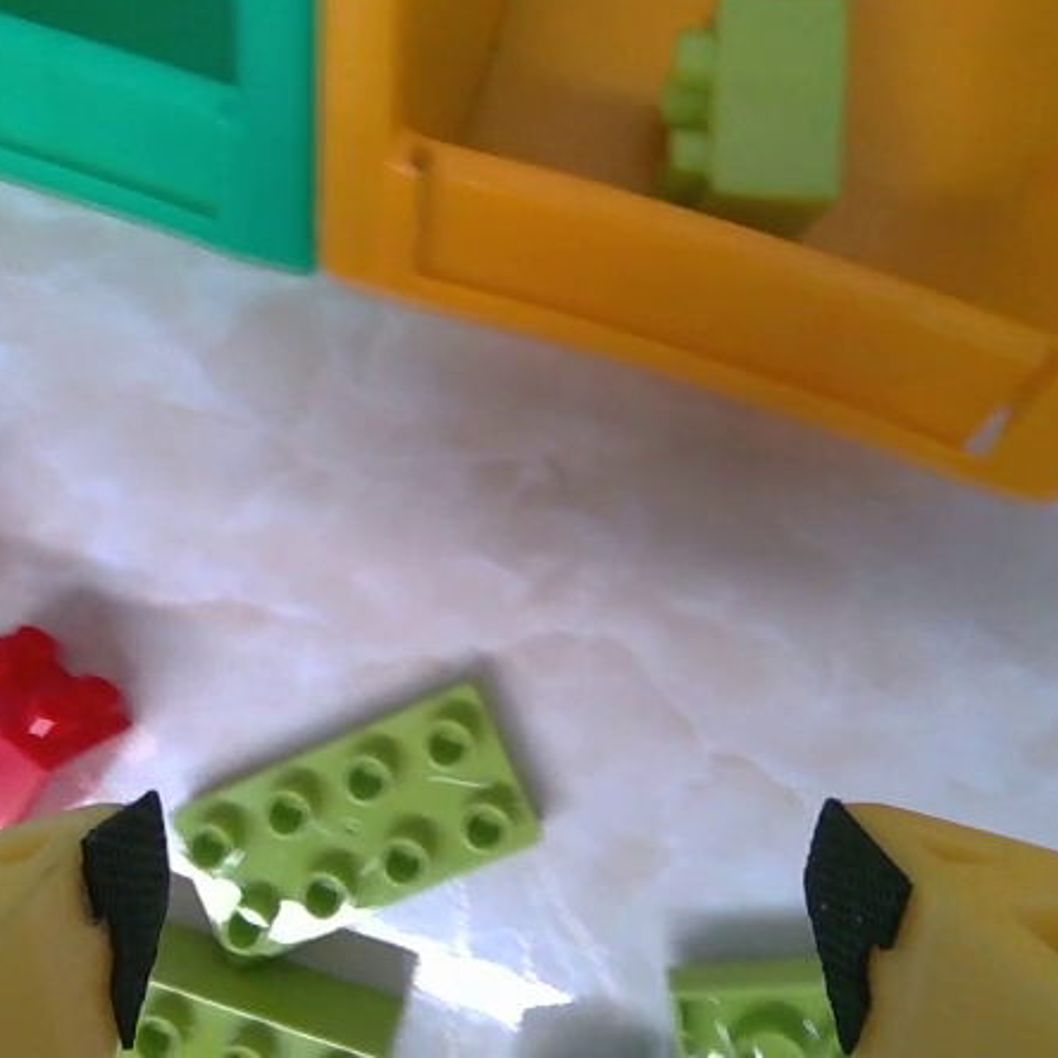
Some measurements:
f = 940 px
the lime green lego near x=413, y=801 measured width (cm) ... 3.1
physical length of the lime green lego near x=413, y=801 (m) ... 0.063
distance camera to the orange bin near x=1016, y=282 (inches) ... 6.1
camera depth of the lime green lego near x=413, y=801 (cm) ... 17.0
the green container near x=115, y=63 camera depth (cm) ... 13.8
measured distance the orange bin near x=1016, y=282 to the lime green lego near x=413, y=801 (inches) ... 5.4
